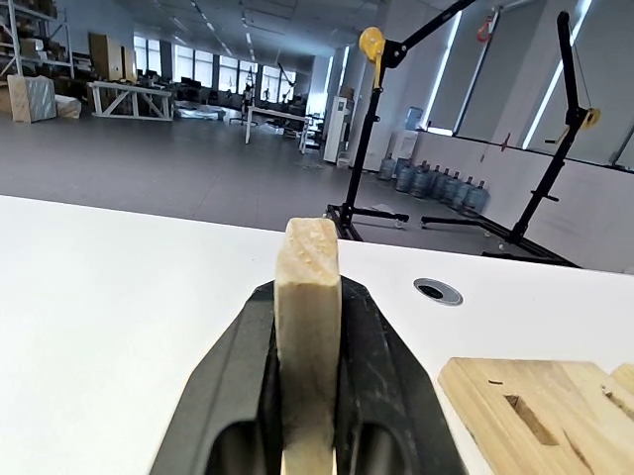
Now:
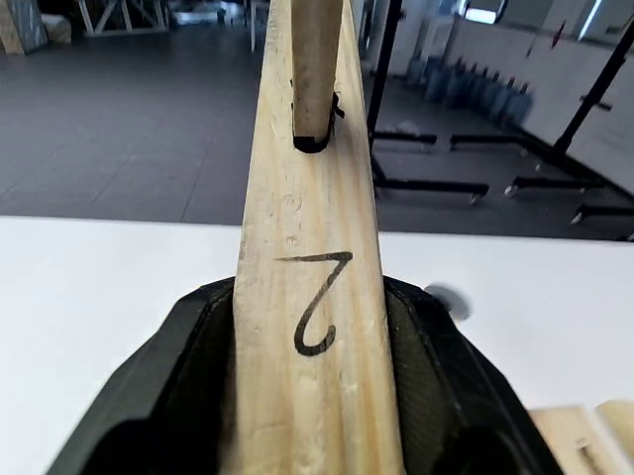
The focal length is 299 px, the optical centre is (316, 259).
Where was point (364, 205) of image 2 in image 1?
moved
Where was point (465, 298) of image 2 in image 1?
[454, 291]
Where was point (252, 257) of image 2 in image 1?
moved
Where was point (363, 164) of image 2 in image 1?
moved
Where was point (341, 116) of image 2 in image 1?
moved
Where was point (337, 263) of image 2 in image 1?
moved
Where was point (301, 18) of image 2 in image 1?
moved
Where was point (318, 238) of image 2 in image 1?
moved
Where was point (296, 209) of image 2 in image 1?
moved
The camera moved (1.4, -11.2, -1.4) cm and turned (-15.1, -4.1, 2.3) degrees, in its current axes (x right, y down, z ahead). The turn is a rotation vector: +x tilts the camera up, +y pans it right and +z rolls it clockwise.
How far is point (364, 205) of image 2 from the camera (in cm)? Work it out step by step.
Match in image 1: it moved, so can't triangulate
Estimated depth ≈ 8.9 cm
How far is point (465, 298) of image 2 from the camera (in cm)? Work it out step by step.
Match in image 1: (454, 291)
Lens distortion: small
With the camera's turn undone = (454, 291) rotated by (15.1, 4.1, -2.3) degrees = (482, 205)
Shift in y = 205 - 298 = -93 px
Pixels from centre = 205 - 259 = -54 px
Depth = (focal length × move down - pixels from centre × move ahead) / shift = (299 × (-11.2) - (-54) × (-1.4)) / (-93) = (-3348.8 - 75.6) / (-93) = -3424.4 / (-93) = 36.8 cm
